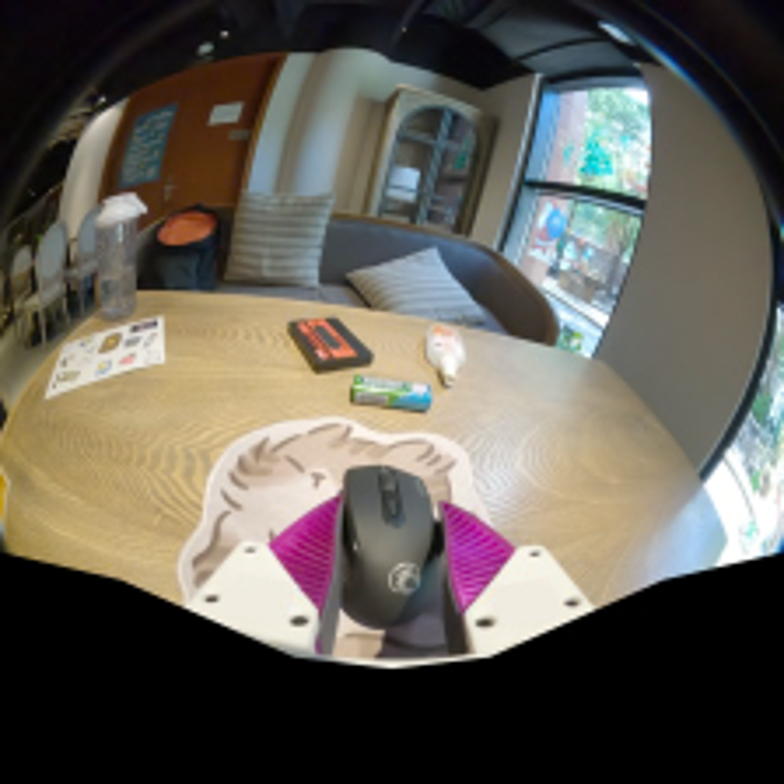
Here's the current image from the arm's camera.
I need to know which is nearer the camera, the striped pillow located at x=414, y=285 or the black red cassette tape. the black red cassette tape
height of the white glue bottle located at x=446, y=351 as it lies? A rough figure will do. about 2 cm
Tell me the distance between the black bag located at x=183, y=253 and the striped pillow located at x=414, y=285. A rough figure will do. about 94 cm
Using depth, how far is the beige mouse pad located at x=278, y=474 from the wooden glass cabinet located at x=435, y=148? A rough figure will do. about 236 cm
